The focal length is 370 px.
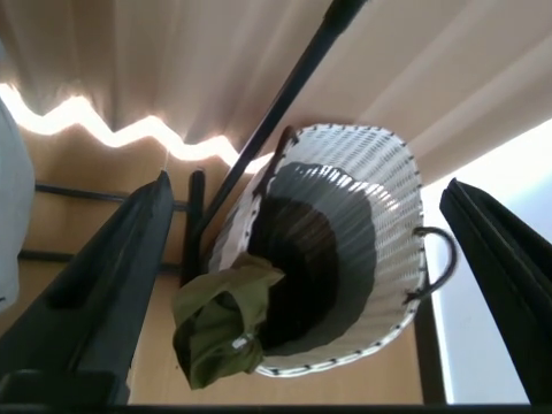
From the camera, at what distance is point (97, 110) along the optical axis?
98.0 cm

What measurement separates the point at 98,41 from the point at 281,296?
2.427 ft

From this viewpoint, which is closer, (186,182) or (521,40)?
(521,40)

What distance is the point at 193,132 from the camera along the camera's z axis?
1.050m

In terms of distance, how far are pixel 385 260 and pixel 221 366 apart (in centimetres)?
41.0

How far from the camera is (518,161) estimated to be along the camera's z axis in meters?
0.935

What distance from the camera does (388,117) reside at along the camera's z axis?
95.2 cm

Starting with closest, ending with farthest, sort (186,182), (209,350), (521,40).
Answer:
(209,350) → (521,40) → (186,182)

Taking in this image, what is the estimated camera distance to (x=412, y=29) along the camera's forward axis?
2.316ft

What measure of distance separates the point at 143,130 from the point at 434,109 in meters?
0.768

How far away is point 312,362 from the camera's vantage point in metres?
0.554

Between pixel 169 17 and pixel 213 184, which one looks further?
pixel 213 184

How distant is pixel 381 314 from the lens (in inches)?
26.20

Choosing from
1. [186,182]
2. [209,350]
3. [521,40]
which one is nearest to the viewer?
[209,350]

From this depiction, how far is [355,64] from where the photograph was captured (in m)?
0.797

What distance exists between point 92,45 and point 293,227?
0.657 m

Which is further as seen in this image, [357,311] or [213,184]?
[213,184]

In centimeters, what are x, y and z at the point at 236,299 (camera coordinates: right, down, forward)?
(-5.0, 12.0, 48.1)

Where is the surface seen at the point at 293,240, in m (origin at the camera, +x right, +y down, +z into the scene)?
(0.055, 0.099, 1.078)

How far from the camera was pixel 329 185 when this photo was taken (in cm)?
94.8

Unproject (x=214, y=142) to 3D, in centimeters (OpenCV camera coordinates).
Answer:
(-17.7, -19.1, 109.8)

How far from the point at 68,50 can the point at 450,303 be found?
115.2 centimetres

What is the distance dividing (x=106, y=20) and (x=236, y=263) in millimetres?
554
